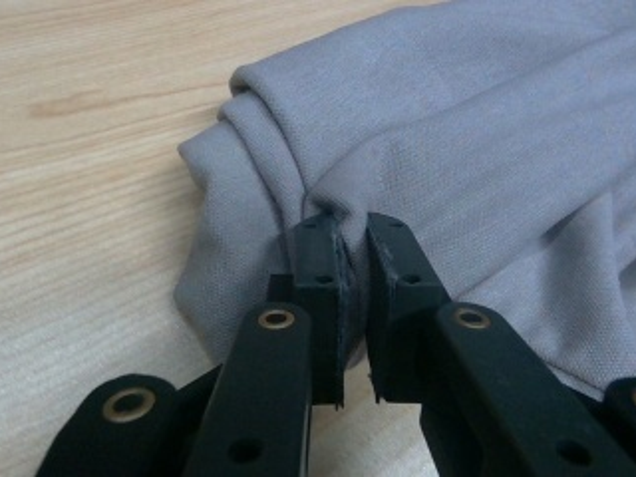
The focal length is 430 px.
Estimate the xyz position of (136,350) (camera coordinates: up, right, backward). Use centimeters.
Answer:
(-2.6, -4.2, -9.9)

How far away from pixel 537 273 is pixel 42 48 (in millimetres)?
167

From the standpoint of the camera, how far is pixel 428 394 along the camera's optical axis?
0.249 feet

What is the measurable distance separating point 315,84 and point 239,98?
2.1 cm

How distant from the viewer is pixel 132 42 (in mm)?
150

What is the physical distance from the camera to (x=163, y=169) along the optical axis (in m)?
0.12

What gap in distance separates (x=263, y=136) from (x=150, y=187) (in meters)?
0.04

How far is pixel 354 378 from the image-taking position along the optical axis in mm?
98

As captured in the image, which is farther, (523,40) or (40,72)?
(523,40)

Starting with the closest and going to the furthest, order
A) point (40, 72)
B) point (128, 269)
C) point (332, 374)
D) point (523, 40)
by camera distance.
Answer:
point (332, 374)
point (128, 269)
point (40, 72)
point (523, 40)

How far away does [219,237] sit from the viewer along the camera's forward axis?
0.09 meters

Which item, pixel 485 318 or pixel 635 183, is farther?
pixel 635 183

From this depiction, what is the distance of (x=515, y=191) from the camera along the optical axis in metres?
0.12

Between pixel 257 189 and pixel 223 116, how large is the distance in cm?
2.9

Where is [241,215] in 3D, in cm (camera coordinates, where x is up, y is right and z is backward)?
(0.5, -1.7, -9.7)

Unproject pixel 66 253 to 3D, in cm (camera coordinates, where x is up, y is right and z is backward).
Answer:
(-0.4, -6.4, -10.7)

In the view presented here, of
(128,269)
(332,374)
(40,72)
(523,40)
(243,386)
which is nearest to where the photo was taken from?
(243,386)

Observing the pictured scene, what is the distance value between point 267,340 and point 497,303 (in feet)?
0.20

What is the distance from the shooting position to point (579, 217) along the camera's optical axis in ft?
0.39

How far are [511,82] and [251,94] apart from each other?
0.289ft

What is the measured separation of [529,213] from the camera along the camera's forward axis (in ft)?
0.37

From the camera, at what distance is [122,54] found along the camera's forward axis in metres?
0.15

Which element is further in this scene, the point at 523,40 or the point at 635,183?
the point at 523,40
